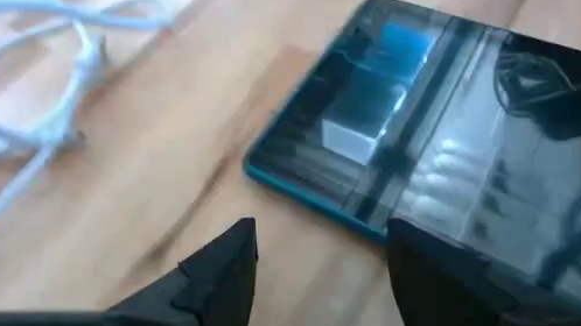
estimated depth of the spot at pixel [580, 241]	12.6 cm
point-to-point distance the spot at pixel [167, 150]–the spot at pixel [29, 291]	7.5 cm
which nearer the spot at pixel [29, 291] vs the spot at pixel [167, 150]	the spot at pixel [29, 291]
